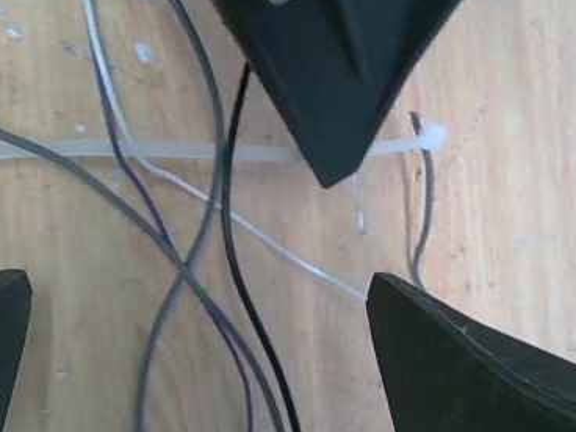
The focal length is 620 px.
the spot at (537, 291) camera depth (centimeters): 32.7
the spot at (116, 155) depth (from camera) (centimeters): 18.7
real distance the spot at (119, 349) to the spot at (116, 155) (centimeters): 6.0
distance from camera to the spot at (285, 309) (centimeters): 22.5
farther from viewpoint the spot at (41, 32) vs the spot at (426, 61): spot at (426, 61)
